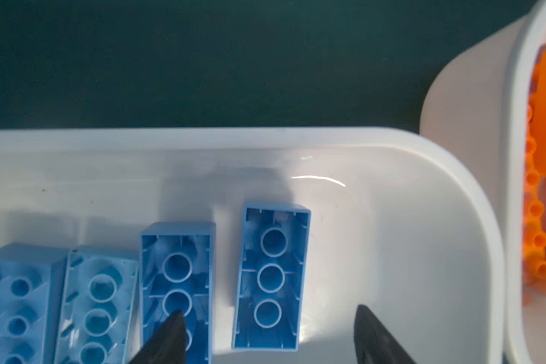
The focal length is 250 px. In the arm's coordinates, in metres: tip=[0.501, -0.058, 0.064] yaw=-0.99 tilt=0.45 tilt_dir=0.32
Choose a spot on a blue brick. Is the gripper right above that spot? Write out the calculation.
Blue brick: at (177, 246)
Spot straight below the gripper: (263, 279)
Offset right in the picture ≈ -0.040 m
Offset up in the picture ≈ 0.014 m
Picture right, in the arm's axes = (cos(yaw), sin(yaw)) = (cos(-0.99), sin(-0.99)) = (0.549, -0.836)
Picture up, in the arm's axes = (-sin(yaw), cos(yaw)) = (0.836, 0.549)
Move = offset right × picture right + offset up × picture up = -0.040 × (0.549, -0.836) + 0.014 × (0.836, 0.549) = (-0.010, 0.041) m
Target = tip + move = (0.501, -0.058) + (-0.010, 0.041) = (0.491, -0.017) m
Distance to move = √((-0.010)² + 0.041²) = 0.042 m
Lined up (within 0.02 m)? 0.042 ≥ 0.02, so no
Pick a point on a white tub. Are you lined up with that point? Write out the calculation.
White tub: at (481, 114)
Spot straight below the gripper: (263, 279)
Offset right in the picture ≈ 0.082 m
Offset up in the picture ≈ 0.068 m
Picture right, in the arm's axes = (cos(yaw), sin(yaw)) = (cos(-0.99), sin(-0.99)) = (0.549, -0.836)
Picture up, in the arm's axes = (-sin(yaw), cos(yaw)) = (0.836, 0.549)
Move = offset right × picture right + offset up × picture up = 0.082 × (0.549, -0.836) + 0.068 × (0.836, 0.549) = (0.102, -0.031) m
Target = tip + move = (0.501, -0.058) + (0.102, -0.031) = (0.603, -0.089) m
Distance to move = √(0.102² + (-0.031)²) = 0.107 m
Lined up (within 0.02 m)? 0.107 ≥ 0.02, so no
